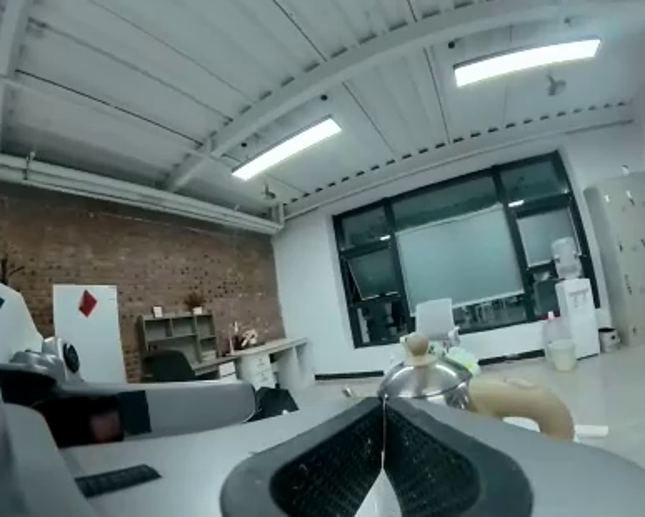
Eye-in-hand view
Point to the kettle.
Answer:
[429, 381]
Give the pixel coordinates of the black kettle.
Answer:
Not in the image.
